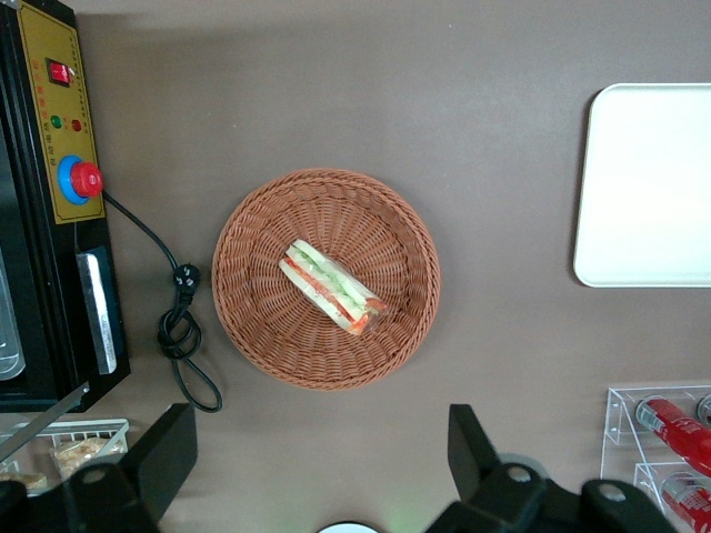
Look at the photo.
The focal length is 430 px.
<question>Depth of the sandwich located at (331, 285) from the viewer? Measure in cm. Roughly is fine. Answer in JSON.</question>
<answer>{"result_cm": 51}</answer>
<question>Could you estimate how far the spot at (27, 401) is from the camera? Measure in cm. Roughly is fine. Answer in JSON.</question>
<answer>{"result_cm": 49}</answer>
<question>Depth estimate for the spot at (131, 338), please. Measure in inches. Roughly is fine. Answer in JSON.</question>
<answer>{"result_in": 25}</answer>
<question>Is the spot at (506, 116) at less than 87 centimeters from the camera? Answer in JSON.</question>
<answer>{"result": true}</answer>
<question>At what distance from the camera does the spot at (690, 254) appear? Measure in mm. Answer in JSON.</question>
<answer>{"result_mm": 591}</answer>
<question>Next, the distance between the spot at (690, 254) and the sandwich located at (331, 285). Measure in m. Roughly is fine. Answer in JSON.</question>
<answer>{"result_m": 0.50}</answer>
